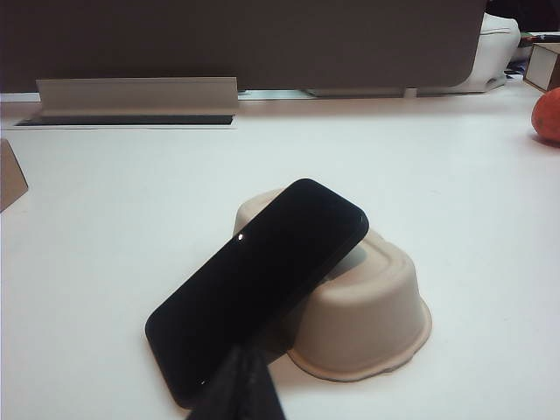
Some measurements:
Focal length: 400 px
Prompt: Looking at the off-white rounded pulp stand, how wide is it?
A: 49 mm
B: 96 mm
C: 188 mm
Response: B

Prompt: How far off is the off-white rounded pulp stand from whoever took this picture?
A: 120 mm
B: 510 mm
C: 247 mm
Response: C

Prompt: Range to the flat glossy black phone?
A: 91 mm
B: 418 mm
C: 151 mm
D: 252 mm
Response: D

